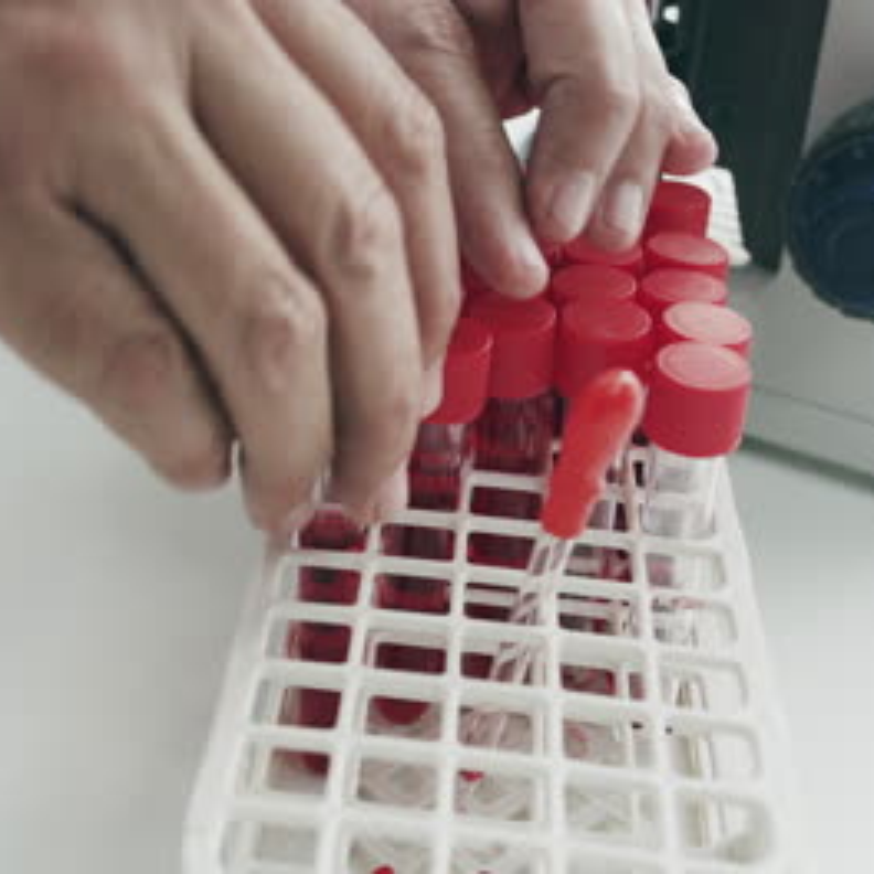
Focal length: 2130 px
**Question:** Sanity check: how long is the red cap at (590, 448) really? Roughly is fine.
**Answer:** around 1 inch

